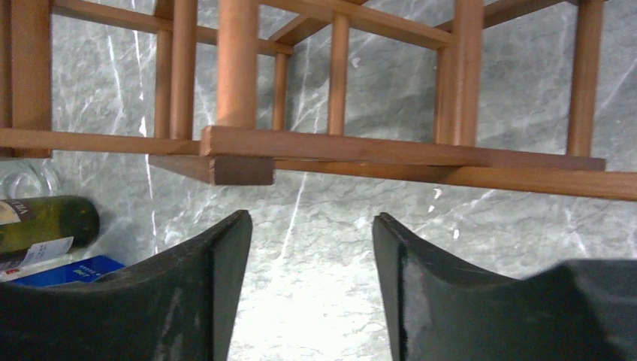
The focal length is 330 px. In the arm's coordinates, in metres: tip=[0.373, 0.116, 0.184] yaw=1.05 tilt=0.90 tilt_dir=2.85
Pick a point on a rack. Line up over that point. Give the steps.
Rack: pixel (237, 154)
Going straight down, the gripper lands at: (368, 196)
Error right in the image ≈ -0.010 m
Error up in the image ≈ 0.027 m
Image right, in the arm's axes = (cos(yaw), sin(yaw)) = (cos(1.05), sin(1.05)) = (0.498, 0.867)
Image up, in the arm's axes = (-sin(yaw), cos(yaw)) = (-0.867, 0.498)
Move = error right × image right + error up × image up = -0.010 × (0.498, 0.867) + 0.027 × (-0.867, 0.498) = (-0.028, 0.005) m
Target = tip + move = (0.373, 0.116) + (-0.028, 0.005) = (0.345, 0.121) m
Distance to move = √((-0.028)² + 0.005²) = 0.028 m
Lined up before moving (within 0.02 m)? 0.028 ≥ 0.02, so no
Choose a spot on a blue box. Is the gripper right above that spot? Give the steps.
Blue box: pixel (87, 270)
Going straight down, the gripper lands at: (368, 196)
Error right in the image ≈ -0.317 m
Error up in the image ≈ -0.088 m
Image right, in the arm's axes = (cos(yaw), sin(yaw)) = (cos(1.05), sin(1.05)) = (0.498, 0.867)
Image up, in the arm's axes = (-sin(yaw), cos(yaw)) = (-0.867, 0.498)
Move = error right × image right + error up × image up = -0.317 × (0.498, 0.867) + (-0.088) × (-0.867, 0.498) = (-0.082, -0.319) m
Target = tip + move = (0.373, 0.116) + (-0.082, -0.319) = (0.291, -0.203) m
Distance to move = √((-0.082)² + (-0.319)²) = 0.329 m
Lined up (within 0.02 m)? 0.329 ≥ 0.02, so no
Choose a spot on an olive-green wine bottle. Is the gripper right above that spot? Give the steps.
Olive-green wine bottle: pixel (49, 226)
Going straight down, the gripper lands at: (368, 196)
Error right in the image ≈ -0.341 m
Error up in the image ≈ -0.035 m
Image right, in the arm's axes = (cos(yaw), sin(yaw)) = (cos(1.05), sin(1.05)) = (0.498, 0.867)
Image up, in the arm's axes = (-sin(yaw), cos(yaw)) = (-0.867, 0.498)
Move = error right × image right + error up × image up = -0.341 × (0.498, 0.867) + (-0.035) × (-0.867, 0.498) = (-0.139, -0.313) m
Target = tip + move = (0.373, 0.116) + (-0.139, -0.313) = (0.234, -0.197) m
Distance to move = √((-0.139)² + (-0.313)²) = 0.342 m
Lined up (within 0.02 m)? 0.342 ≥ 0.02, so no
